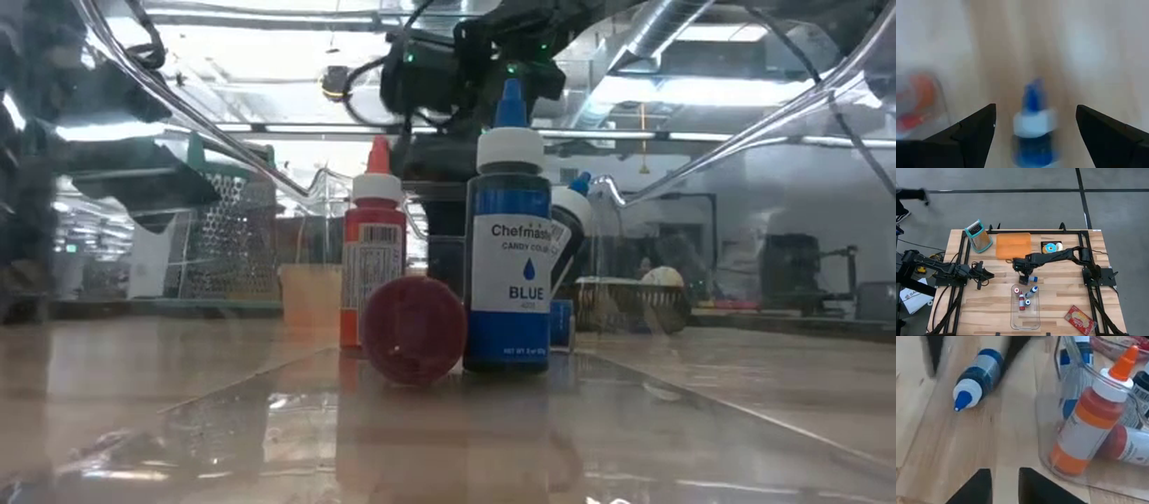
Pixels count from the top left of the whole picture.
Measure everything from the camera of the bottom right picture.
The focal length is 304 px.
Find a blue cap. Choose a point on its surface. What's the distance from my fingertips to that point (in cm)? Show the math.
Where the fingertips would meet: pixel (1008, 481), depth ≈ 11.0 cm
Blue cap: pixel (963, 400), depth ≈ 30.7 cm
Forward = object depth − fingertip depth = 30.7 − 11.0 = 19.7 cm
Right of the fingertips ≈ -2.7 cm
Down from the fingertips ≈ -4.7 cm
Total distance = √(forward² + right² + down²) = √(19.7² + (-2.7)² + (-4.7)²) = 20.4 cm
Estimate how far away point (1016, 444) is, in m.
0.305
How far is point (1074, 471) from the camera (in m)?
0.283
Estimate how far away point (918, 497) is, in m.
0.229
